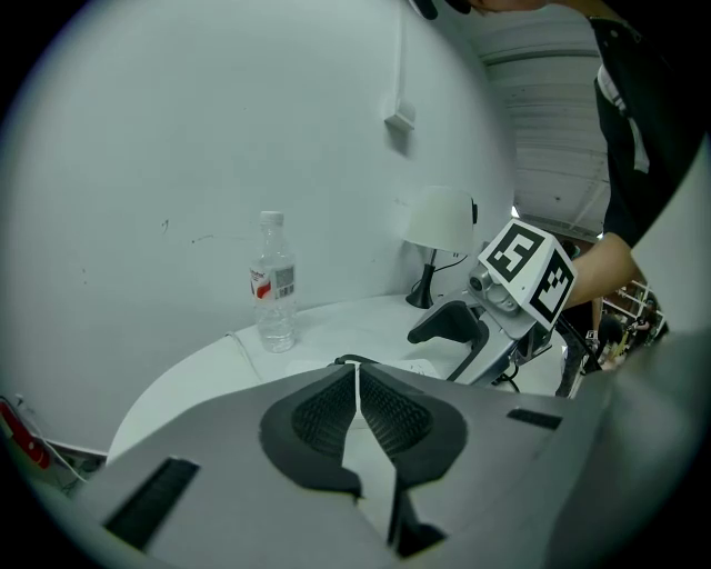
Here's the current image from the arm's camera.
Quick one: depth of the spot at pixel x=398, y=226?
Around 510 mm
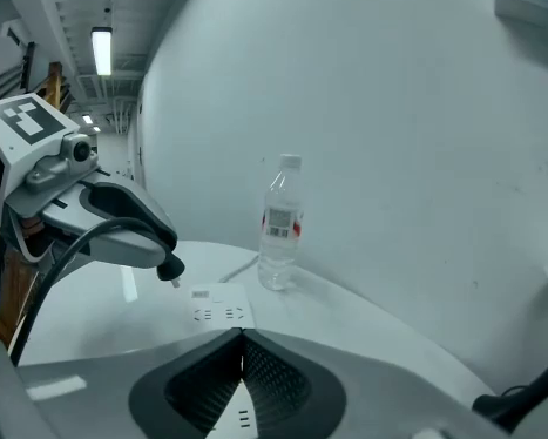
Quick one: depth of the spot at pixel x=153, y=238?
Around 119 mm
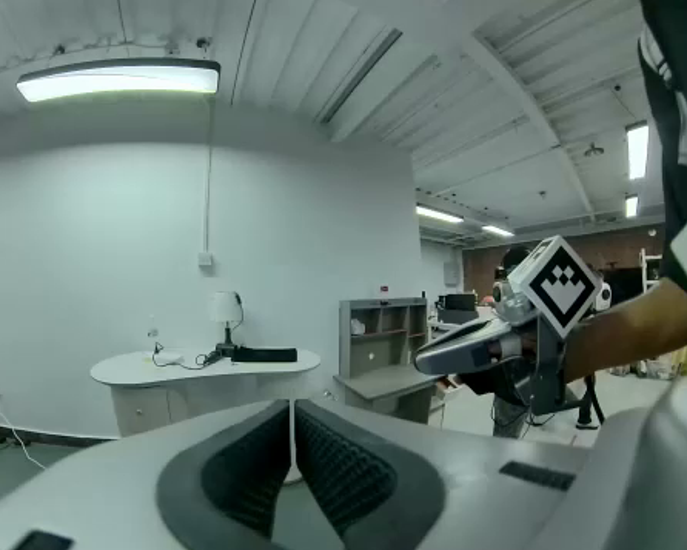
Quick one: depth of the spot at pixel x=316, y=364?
Around 1100 mm
